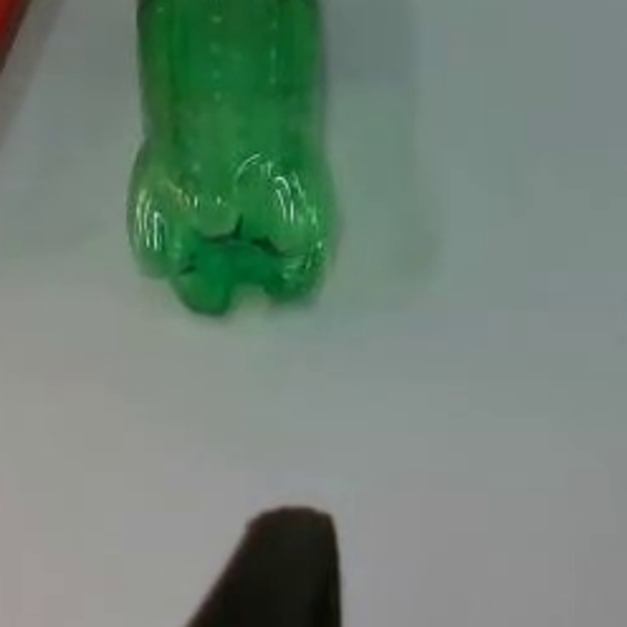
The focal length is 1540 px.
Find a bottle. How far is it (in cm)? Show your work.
Position in the image: (231, 206)
Edge pixels: (140, 34), (319, 34)
Span in pixels = 319 - 140 = 179 px
Real span ~ 5.7 cm
Distance = focal length * real span / span in pixels = 1540 * 5.7 / 179 = 49.0 cm
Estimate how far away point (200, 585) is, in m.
0.418
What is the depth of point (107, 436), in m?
0.450
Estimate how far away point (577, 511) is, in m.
0.426
